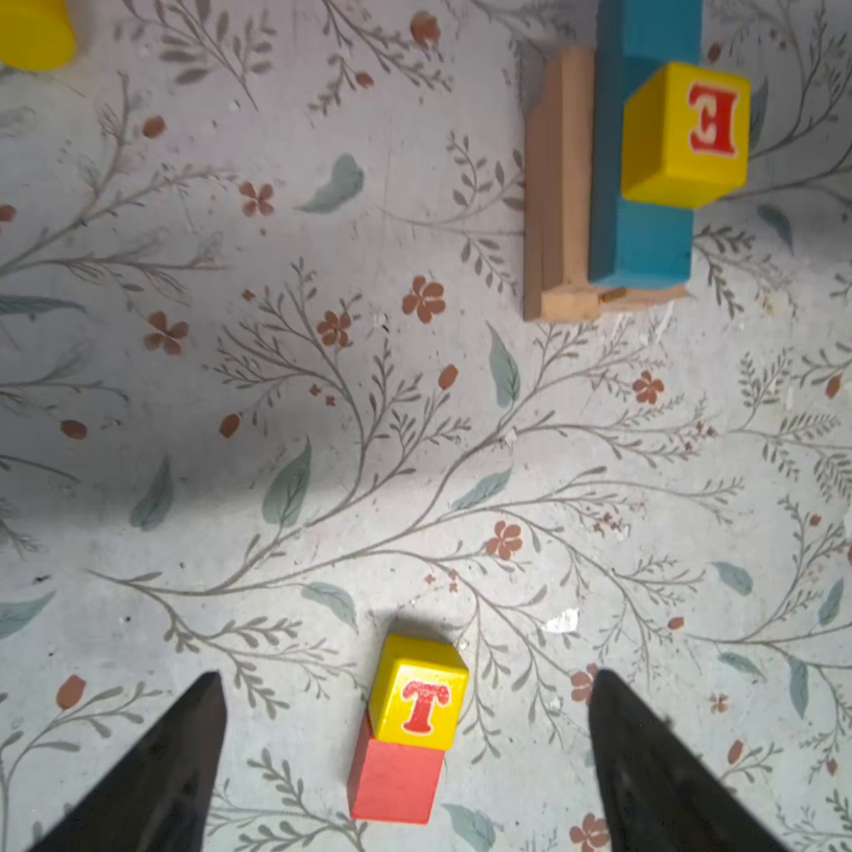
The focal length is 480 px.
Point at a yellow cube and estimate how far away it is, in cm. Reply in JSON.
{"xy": [686, 116], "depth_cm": 13.4}
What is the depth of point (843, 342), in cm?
23.0
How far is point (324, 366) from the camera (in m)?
0.178
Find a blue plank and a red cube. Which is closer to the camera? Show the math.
Blue plank: pixel (649, 30), depth ~ 15.2 cm
Red cube: pixel (393, 776), depth ~ 17.7 cm
Comparison: 15.2 < 17.7
Answer: blue plank
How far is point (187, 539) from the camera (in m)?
0.171
